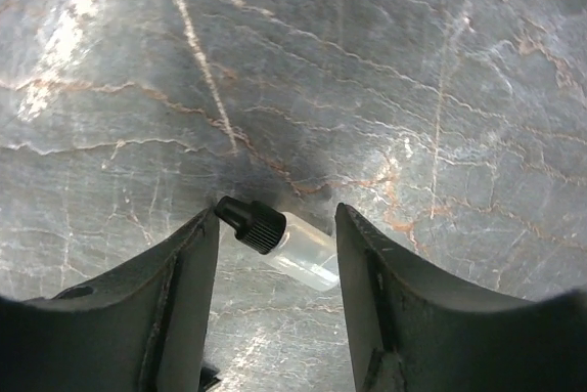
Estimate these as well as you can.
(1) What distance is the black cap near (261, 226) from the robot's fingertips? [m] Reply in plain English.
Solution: About 0.011m from the black cap near (261, 226).
